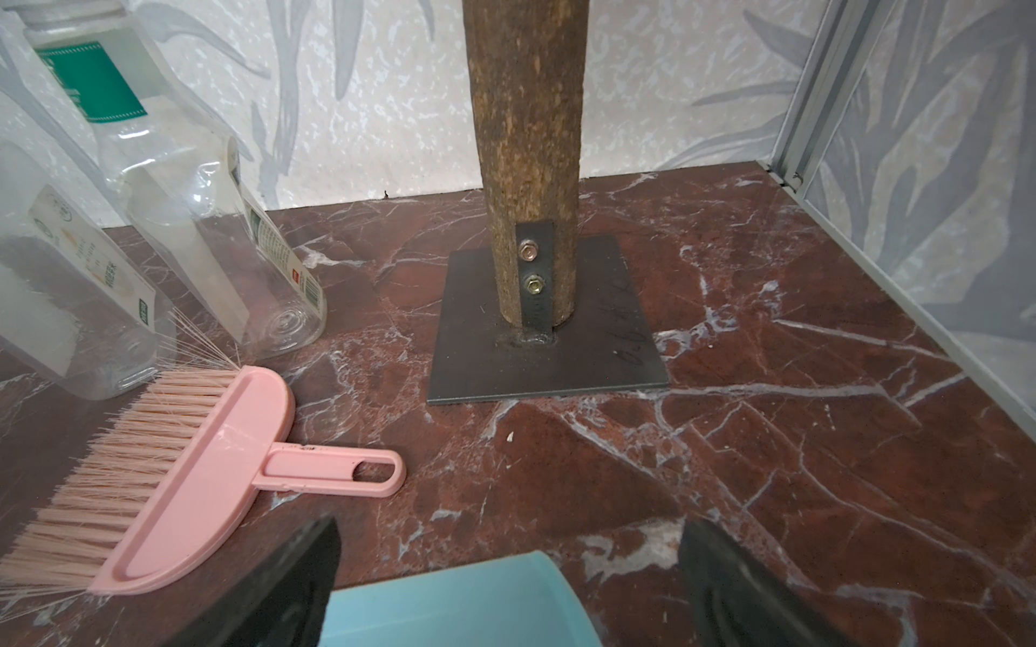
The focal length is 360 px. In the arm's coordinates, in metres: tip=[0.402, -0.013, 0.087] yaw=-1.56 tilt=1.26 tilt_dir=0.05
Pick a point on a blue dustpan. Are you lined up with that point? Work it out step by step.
Blue dustpan: pixel (448, 605)
Spot straight below the gripper: (530, 602)
Error right in the picture ≈ -0.034 m
Error up in the picture ≈ 0.000 m
Picture right, in the arm's axes = (cos(yaw), sin(yaw)) = (cos(-1.56), sin(-1.56)) = (0.011, -1.000)
Picture up, in the arm's axes = (-sin(yaw), cos(yaw)) = (1.000, 0.011)
Move = error right × picture right + error up × picture up = -0.034 × (0.011, -1.000) + 0.000 × (1.000, 0.011) = (0.000, 0.034) m
Goal = tip + move = (0.402, -0.013) + (0.000, 0.034) = (0.402, 0.021) m
Length of the move = √(0.000² + 0.034²) = 0.034 m
Lined up (within 0.02 m)? 0.034 ≥ 0.02, so no
